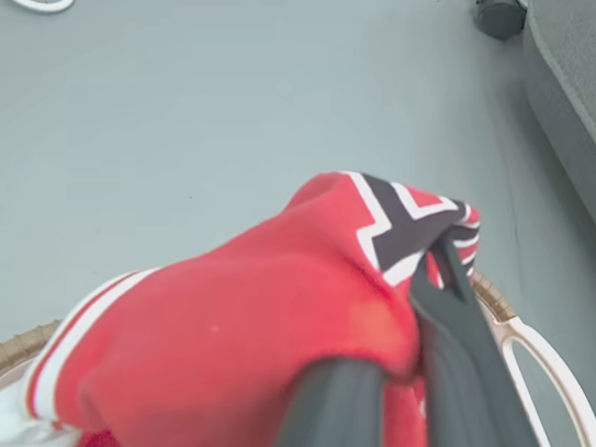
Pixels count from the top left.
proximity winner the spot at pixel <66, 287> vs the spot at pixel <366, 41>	the spot at pixel <66, 287>
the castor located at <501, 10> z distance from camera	58.6 cm
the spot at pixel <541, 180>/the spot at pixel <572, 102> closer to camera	the spot at pixel <572, 102>
